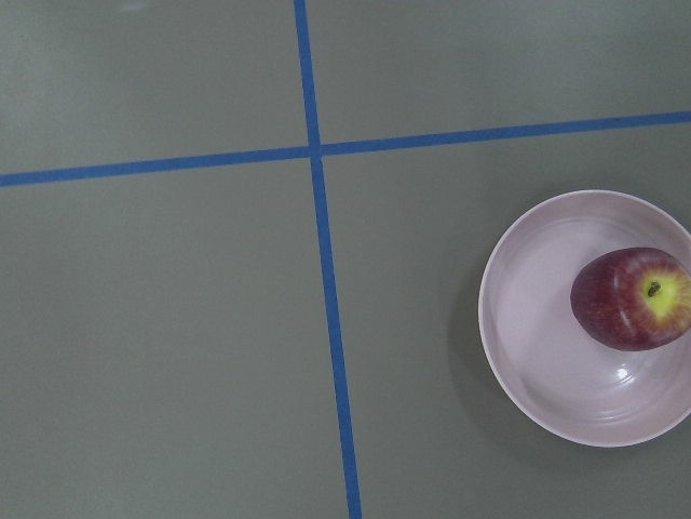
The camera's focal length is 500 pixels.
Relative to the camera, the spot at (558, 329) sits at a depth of 0.408 meters.
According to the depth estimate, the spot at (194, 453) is 0.388 meters from the camera.
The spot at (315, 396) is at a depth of 0.397 meters.
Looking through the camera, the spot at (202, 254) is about 0.407 meters away.
